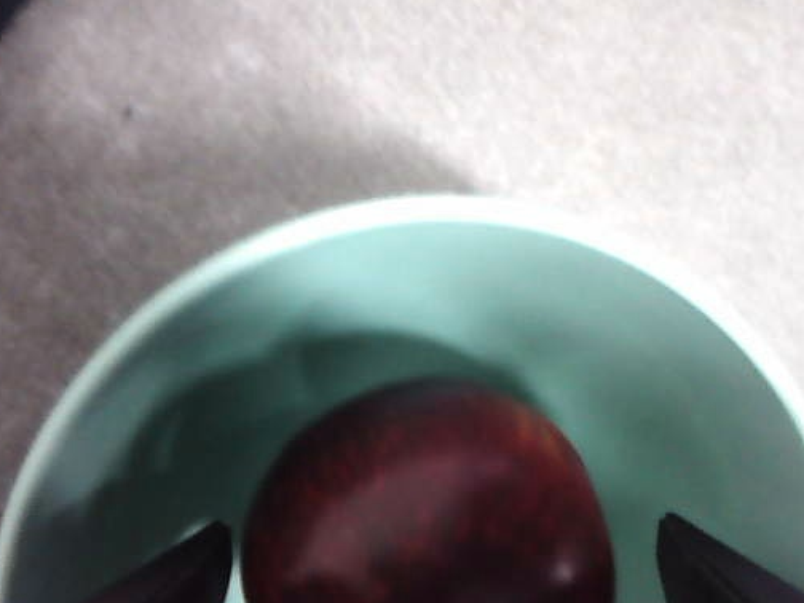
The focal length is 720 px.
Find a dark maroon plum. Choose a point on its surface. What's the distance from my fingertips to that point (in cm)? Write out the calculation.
Where the fingertips would meet: pixel (453, 538), depth ≈ 12.3 cm
Dark maroon plum: pixel (428, 565), depth ≈ 10.0 cm
Forward = object depth − fingertip depth = 10.0 − 12.3 = -2.3 cm
Right of the fingertips ≈ -0.4 cm
Down from the fingertips ≈ -0.2 cm
Straight-line distance = √(forward² + right² + down²) = √((-2.3)² + (-0.4)² + (-0.2)²) = 2.3 cm
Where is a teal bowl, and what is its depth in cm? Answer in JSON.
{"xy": [452, 284], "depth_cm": 12.5}
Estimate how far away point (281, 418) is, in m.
0.147
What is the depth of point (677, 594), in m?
0.113
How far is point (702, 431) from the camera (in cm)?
13.0
